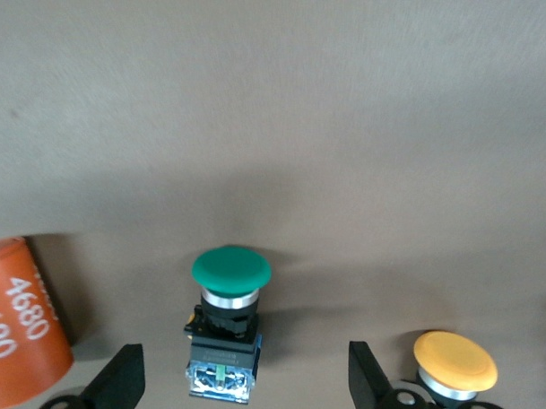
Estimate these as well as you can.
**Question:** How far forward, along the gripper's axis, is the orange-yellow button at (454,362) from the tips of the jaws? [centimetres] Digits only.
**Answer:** 0.6

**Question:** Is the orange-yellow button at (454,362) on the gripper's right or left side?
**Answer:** right

